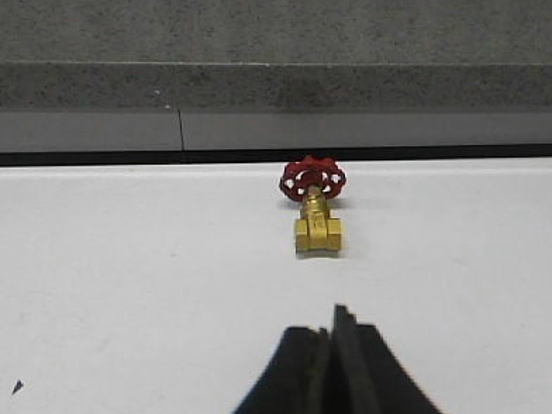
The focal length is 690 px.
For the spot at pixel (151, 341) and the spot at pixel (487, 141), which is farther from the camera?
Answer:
the spot at pixel (487, 141)
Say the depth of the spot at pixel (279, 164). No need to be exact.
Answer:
60 centimeters
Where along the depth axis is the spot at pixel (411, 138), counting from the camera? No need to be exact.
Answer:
60 centimeters
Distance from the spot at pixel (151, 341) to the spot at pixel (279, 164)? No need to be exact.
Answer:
21 centimeters
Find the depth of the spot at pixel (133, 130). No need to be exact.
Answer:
59 centimeters
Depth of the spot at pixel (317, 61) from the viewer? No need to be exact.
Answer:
54 centimeters
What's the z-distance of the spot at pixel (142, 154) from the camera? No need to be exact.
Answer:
61 centimeters
